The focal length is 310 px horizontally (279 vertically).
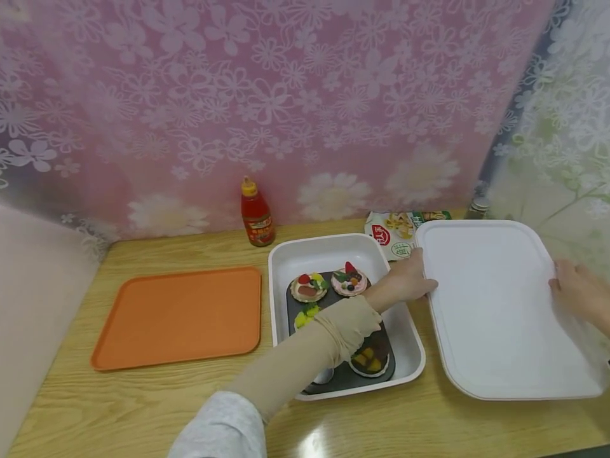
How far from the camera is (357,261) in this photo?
2.403 ft

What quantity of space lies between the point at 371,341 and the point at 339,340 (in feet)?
0.506

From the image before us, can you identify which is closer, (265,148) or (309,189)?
(265,148)

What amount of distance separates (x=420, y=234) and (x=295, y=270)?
291 millimetres

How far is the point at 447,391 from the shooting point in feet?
1.641

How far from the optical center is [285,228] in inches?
32.25

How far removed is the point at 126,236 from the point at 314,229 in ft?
1.563

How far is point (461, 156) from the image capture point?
695 millimetres

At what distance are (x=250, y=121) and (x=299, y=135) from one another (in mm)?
95

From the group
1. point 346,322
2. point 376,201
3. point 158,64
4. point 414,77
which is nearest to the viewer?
point 346,322

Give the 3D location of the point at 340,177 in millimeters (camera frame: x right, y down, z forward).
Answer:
(83, -134, 705)

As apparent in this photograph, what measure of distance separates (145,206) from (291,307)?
0.422 meters

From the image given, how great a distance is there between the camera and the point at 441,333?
18.83 inches

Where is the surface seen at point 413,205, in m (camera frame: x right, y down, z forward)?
(0.300, -0.071, 0.823)

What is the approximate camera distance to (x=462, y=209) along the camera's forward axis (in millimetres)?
852

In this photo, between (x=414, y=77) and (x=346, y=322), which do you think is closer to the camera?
(x=346, y=322)

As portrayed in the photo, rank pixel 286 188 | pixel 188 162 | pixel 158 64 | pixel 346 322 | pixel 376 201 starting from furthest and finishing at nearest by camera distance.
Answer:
pixel 376 201, pixel 286 188, pixel 188 162, pixel 158 64, pixel 346 322

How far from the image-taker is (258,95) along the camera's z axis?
1.731 feet

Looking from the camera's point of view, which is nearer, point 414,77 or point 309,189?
point 414,77

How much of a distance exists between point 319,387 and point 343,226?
0.440 m

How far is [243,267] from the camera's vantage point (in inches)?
28.94

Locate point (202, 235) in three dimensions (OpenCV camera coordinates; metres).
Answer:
(-0.265, 0.017, 0.822)

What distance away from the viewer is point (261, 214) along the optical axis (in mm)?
711
